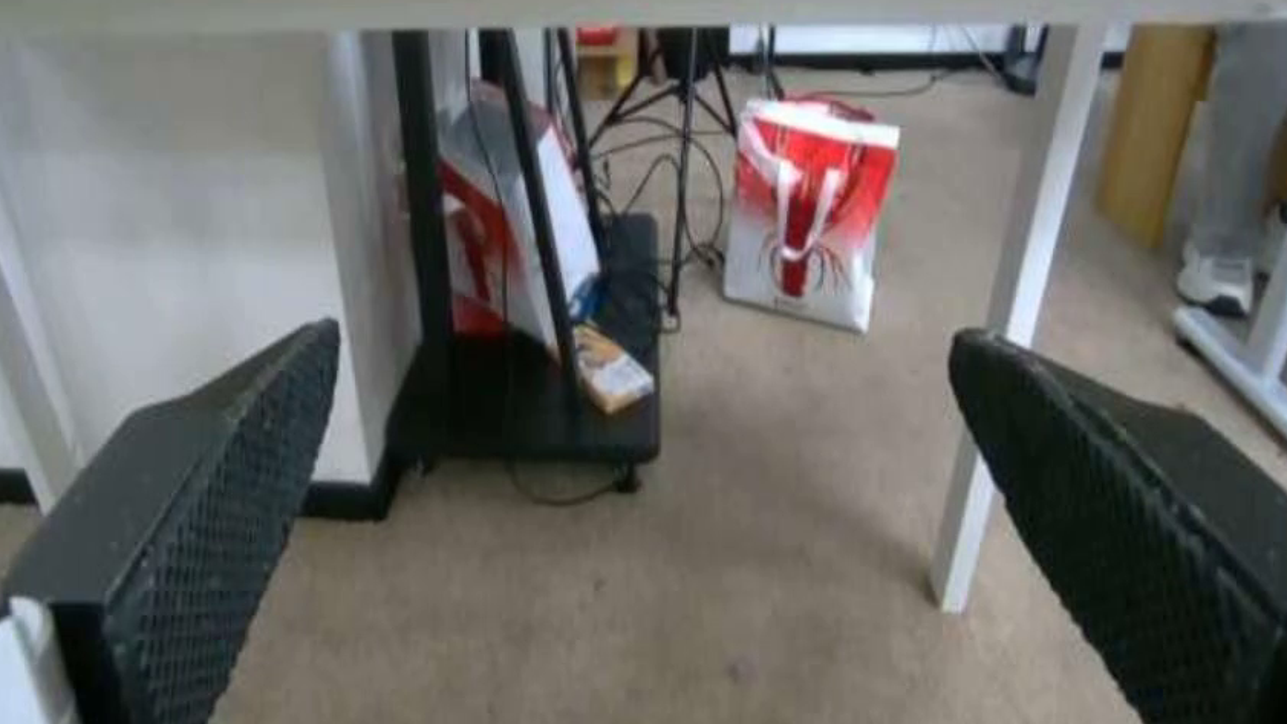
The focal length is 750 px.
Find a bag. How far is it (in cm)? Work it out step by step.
Location: (813, 169)
Opposite edges: (735, 197), (875, 220)
Size in the image = sqrt((875 - 735)^2 + (220 - 197)^2) = 142 px
Actual size: about 26.6 cm
Distance from the camera = focal length * actual size / size in the image = 750 * 26.6 / 142 = 140.5 cm
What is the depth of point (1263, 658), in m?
0.070
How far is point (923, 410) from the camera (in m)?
1.303
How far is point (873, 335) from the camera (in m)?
1.481
